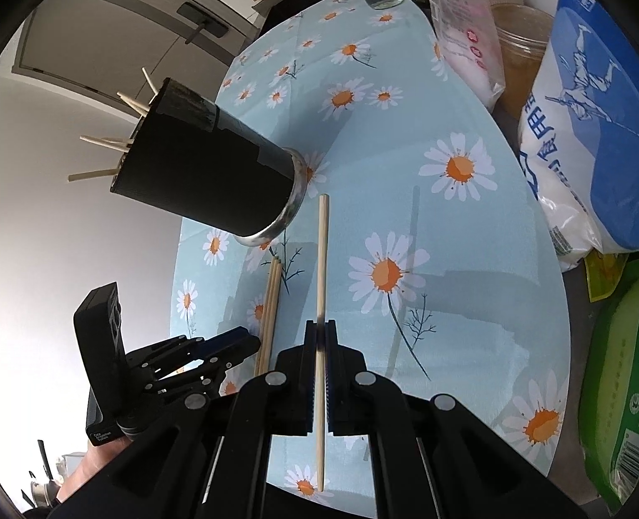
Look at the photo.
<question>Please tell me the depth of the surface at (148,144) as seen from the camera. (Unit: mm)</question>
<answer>I'd say 131 mm.</answer>
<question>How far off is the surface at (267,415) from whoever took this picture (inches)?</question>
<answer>It's 2.5 in away.</answer>
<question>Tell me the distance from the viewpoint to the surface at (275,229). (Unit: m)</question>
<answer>Roughly 0.250 m.</answer>
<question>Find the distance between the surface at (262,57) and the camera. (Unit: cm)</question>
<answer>The depth is 42.1 cm.</answer>
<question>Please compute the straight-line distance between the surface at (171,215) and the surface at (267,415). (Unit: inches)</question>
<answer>It comes to 65.2 in.</answer>
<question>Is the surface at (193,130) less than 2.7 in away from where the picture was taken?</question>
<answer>no</answer>
